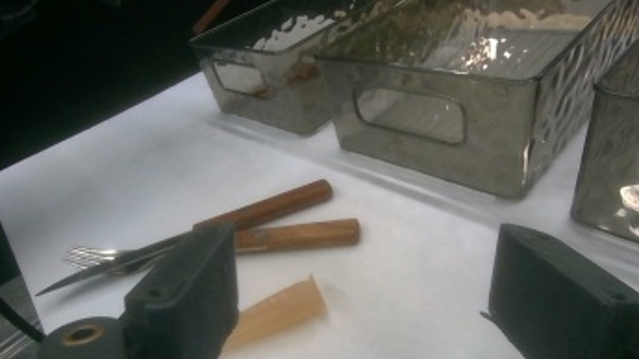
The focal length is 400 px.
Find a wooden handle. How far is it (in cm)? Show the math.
Pixel: (293, 306)
Opposite edges: (263, 300), (277, 330)
Size in pixels = √((277 - 263)² + (330 - 300)²) = 33 px
Physical size ≈ 1.7 cm
Depth = focal length × physical size / size in pixels = 400 × 1.7 / 33 = 20.6 cm
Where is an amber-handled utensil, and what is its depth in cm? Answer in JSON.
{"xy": [310, 195], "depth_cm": 27.6}
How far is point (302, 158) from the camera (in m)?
0.331
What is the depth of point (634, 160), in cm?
17.2
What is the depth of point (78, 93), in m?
0.802
